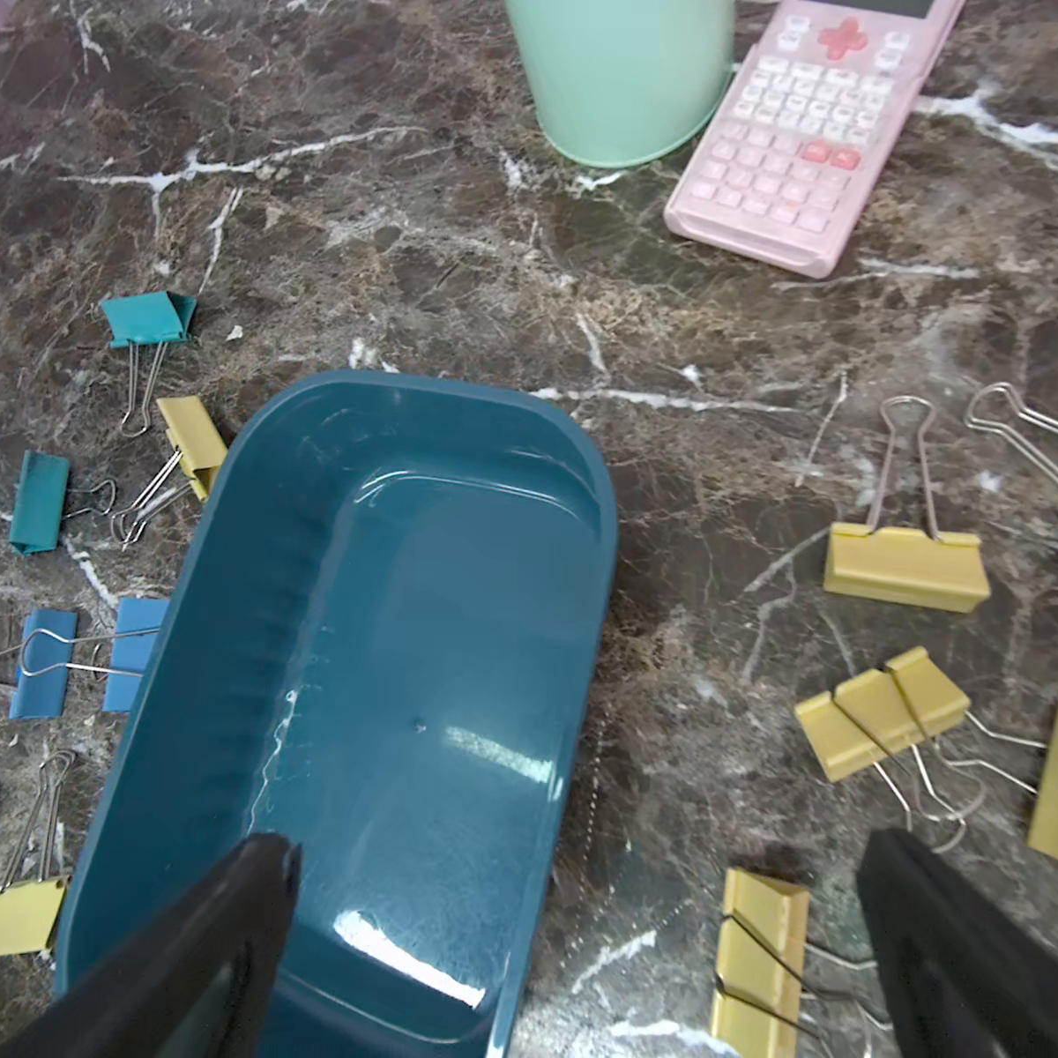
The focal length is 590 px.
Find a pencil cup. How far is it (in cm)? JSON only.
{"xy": [617, 82], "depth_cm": 26.9}
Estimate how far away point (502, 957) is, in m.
0.23
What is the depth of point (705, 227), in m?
0.28
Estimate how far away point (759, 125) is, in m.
0.28
